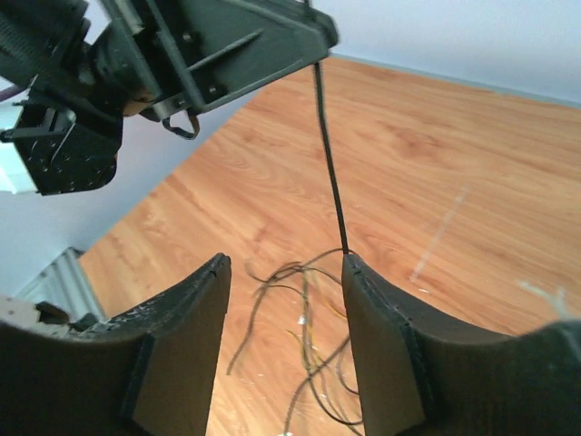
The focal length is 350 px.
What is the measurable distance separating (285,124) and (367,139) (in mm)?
189

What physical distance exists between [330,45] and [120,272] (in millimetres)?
630

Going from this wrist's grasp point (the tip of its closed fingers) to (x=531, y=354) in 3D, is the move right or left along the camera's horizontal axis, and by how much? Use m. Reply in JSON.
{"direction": "right", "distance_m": 0.034}

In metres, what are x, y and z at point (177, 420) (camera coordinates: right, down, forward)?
(-0.026, 0.049, 0.083)

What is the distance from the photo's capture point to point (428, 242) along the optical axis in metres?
0.47

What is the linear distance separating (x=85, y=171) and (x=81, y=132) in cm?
3.7

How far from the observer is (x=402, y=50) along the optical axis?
2.253 ft

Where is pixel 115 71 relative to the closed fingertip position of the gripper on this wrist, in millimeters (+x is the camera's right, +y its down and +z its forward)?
(-106, -113, 79)

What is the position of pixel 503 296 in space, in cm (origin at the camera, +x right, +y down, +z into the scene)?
(24.4, 9.1, 39.6)

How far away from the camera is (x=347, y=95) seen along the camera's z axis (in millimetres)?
707

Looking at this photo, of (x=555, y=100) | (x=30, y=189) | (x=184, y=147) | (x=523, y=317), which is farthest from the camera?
(x=184, y=147)

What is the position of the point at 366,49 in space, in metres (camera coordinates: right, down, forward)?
(0.169, -0.358, 0.756)

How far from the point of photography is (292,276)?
1.690ft

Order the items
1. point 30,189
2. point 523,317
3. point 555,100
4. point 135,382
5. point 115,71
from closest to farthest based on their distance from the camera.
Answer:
point 135,382 → point 115,71 → point 30,189 → point 523,317 → point 555,100

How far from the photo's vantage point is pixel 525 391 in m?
0.04

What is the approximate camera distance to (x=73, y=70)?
9.17 inches

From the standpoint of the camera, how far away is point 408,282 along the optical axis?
0.45 m

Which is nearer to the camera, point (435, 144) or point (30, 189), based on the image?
point (30, 189)

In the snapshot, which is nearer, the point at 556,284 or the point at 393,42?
the point at 556,284

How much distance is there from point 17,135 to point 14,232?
1.892 feet

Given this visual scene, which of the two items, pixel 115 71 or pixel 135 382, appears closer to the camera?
pixel 135 382

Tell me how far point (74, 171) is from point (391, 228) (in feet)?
1.28

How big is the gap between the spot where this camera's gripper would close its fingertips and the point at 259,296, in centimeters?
38.3

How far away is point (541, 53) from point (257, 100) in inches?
21.30

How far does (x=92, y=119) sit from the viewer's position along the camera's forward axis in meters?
0.25

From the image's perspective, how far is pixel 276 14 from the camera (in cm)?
16.2

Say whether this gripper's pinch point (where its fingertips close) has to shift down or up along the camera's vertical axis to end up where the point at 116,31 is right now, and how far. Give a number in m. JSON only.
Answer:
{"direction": "up", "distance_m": 0.119}
